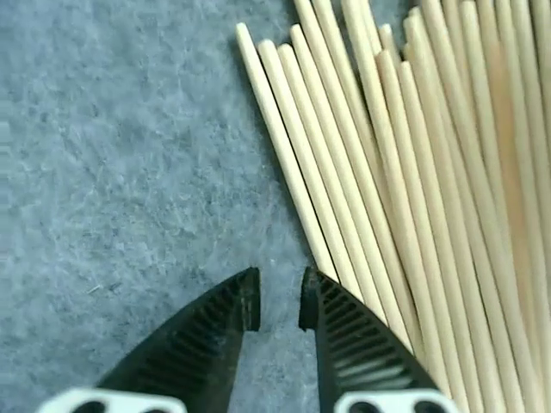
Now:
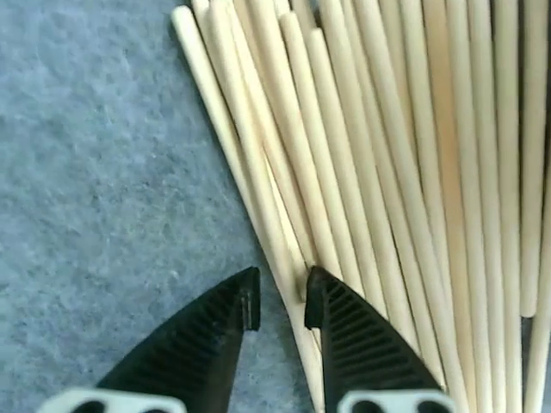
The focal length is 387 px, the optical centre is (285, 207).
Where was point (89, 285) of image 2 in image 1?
[194, 283]
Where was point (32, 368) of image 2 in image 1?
hidden
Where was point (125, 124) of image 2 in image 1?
[239, 140]
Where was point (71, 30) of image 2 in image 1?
[204, 67]
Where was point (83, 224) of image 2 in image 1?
[196, 226]
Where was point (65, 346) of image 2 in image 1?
hidden
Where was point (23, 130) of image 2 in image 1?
[156, 145]
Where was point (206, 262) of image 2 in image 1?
[297, 261]
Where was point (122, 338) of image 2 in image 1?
hidden
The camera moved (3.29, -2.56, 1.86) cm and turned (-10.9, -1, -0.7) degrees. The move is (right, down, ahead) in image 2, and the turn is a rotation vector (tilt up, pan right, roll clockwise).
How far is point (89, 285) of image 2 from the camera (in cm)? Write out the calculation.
Match in image 1: (194, 283)
Lens distortion: small
With the camera's turn undone = (194, 283) rotated by (10.9, 1, 0.7) degrees = (202, 207)
Disparity in x = 202 - 89 = 113 px
Pixels from centre = 202 - 285 = -83 px
Depth = (focal length * move right - pixels from centre * move ahead) / disparity = (387 * 3.29 - (-83) * 1.86) / 113 = (1273.23 - (-154.38)) / 113 = 1427.61 / 113 = 12.6 cm
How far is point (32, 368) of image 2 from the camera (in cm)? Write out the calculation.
Match in image 1: hidden, so can't triangulate
Estimated depth ≈ 13.7 cm
